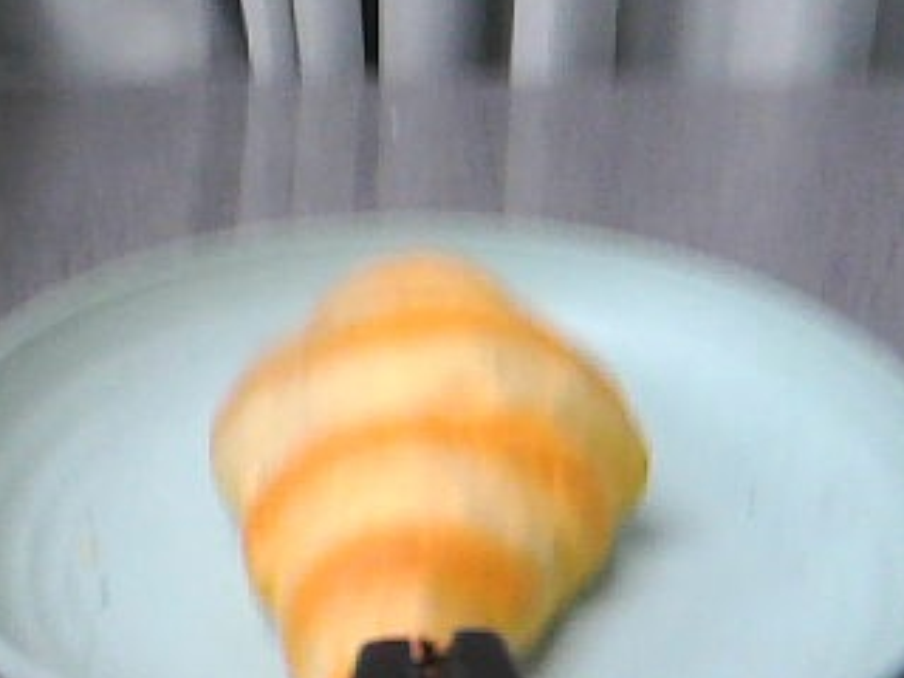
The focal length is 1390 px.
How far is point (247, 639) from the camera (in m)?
0.251
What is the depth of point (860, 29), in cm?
60.1
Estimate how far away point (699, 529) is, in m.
0.284
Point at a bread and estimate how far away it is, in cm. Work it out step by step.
Pixel: (430, 470)
Opposite edges: (241, 530), (622, 396)
Span in pixels = √((622 - 241)² + (530 - 396)²) = 404 px
True span ≈ 7.4 cm
Depth = focal length · true span / span in pixels = 1390 · 7.4 / 404 = 25.5 cm
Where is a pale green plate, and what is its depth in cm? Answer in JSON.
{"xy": [795, 549], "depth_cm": 27.7}
